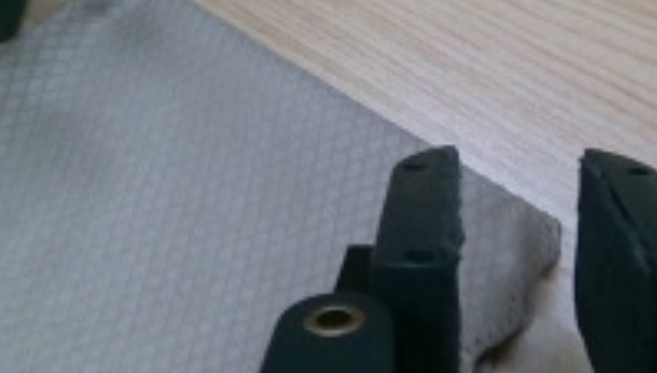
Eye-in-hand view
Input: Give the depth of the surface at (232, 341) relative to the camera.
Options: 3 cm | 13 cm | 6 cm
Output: 13 cm
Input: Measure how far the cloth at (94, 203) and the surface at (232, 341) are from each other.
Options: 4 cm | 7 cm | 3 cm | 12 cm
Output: 4 cm
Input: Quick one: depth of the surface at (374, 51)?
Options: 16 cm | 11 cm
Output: 16 cm
